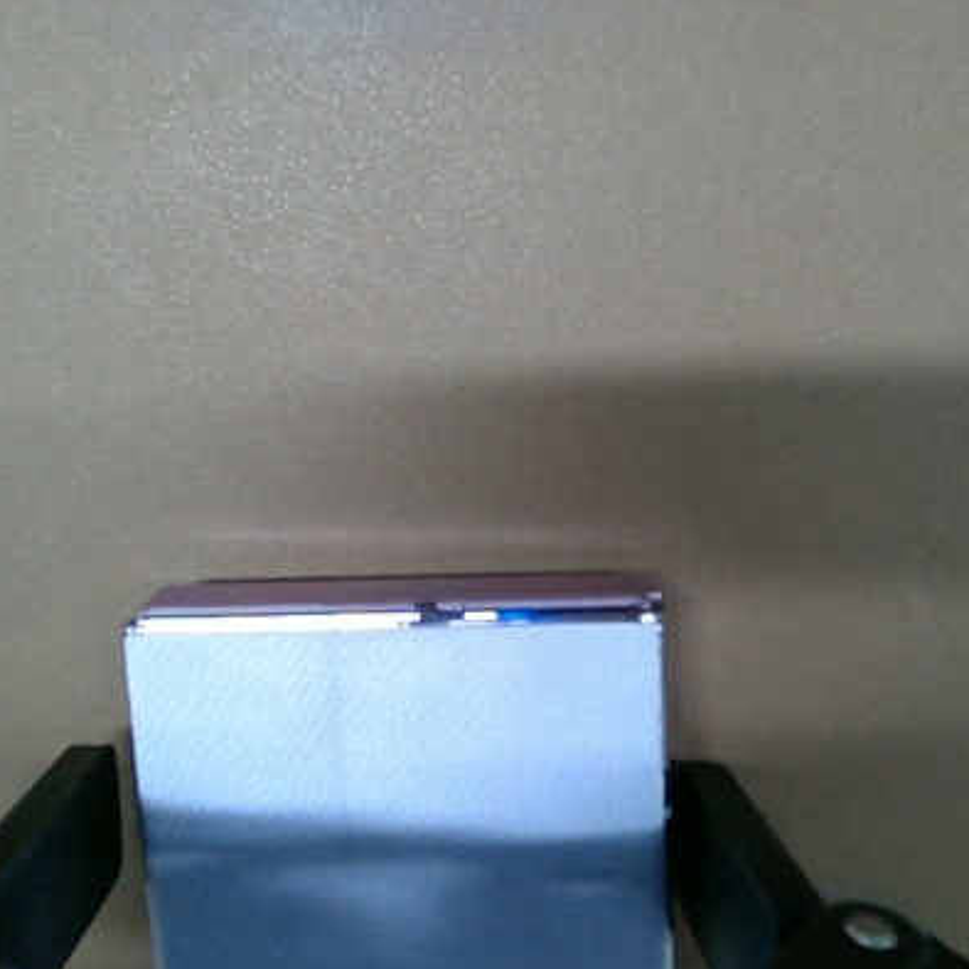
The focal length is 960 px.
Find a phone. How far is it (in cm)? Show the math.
Pixel: (399, 798)
Edges: (138, 803), (665, 795)
Size in the image = sqrt((665 - 138)**2 + (803 - 795)**2) = 527 px
True size ~ 7.4 cm
Distance = focal length * true size / size in the image = 960 * 7.4 / 527 = 13.5 cm
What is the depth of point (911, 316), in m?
0.13
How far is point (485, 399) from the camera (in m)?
0.14
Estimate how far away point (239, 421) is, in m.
0.14
